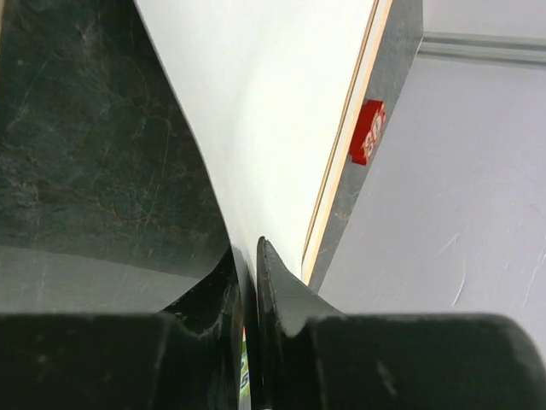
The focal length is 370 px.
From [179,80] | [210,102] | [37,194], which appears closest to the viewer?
[37,194]

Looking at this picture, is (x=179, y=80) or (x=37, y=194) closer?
(x=37, y=194)

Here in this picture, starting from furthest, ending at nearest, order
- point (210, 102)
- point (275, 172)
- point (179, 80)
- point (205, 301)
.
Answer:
point (275, 172)
point (210, 102)
point (179, 80)
point (205, 301)

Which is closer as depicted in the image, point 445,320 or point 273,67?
point 445,320

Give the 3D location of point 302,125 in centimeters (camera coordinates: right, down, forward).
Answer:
(2.4, -6.6, 30.9)

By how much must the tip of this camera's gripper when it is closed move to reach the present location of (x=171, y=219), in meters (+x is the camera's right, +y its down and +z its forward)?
(-0.051, -0.009, 0.065)

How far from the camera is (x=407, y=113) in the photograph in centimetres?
59.6

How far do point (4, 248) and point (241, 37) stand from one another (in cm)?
16.4

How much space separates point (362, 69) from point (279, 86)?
13.6 cm

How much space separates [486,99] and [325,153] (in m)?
0.353

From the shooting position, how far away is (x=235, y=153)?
24.5 cm

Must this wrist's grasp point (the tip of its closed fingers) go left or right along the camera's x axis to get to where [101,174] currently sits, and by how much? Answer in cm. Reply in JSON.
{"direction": "left", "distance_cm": 6.9}

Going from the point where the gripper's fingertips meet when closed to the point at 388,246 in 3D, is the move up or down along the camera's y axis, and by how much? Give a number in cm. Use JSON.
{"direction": "down", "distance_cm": 4.3}

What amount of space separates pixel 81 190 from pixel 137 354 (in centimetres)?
14.8

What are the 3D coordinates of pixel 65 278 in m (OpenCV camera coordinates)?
(-0.096, 0.034, 0.165)

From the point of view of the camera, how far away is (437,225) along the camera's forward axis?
530 millimetres

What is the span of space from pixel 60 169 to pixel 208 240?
12.0 centimetres

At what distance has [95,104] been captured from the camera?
15.2cm

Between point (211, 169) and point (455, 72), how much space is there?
0.522m

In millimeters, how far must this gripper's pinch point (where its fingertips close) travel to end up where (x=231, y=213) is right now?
115

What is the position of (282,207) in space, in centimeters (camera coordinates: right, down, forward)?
(0.8, 0.3, 32.3)

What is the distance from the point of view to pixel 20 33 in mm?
121

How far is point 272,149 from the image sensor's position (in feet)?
0.923

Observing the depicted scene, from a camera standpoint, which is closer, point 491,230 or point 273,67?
point 273,67

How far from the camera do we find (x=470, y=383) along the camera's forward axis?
3.1cm

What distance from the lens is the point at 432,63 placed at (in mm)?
610

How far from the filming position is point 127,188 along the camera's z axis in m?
0.180
